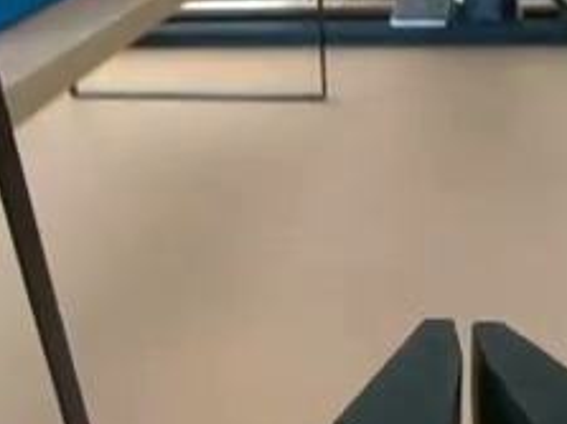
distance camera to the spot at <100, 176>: 0.549 m.
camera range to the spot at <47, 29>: 0.292 m.
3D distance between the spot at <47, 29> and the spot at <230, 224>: 0.207 m.
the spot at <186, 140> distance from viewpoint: 0.581 m.
